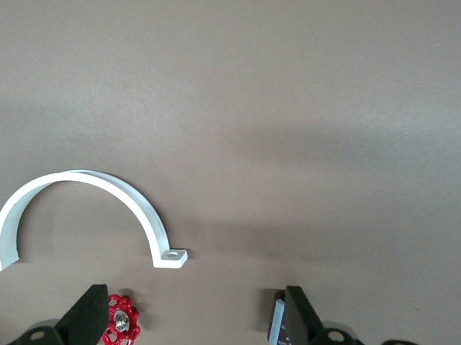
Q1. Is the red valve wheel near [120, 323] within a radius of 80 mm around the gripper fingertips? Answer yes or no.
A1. no

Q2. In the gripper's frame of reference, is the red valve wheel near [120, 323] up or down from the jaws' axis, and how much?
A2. down: 72 mm

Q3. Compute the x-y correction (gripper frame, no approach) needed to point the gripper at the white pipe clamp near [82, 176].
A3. left: 106 mm; up: 64 mm

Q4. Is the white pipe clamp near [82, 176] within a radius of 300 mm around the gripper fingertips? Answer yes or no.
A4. yes

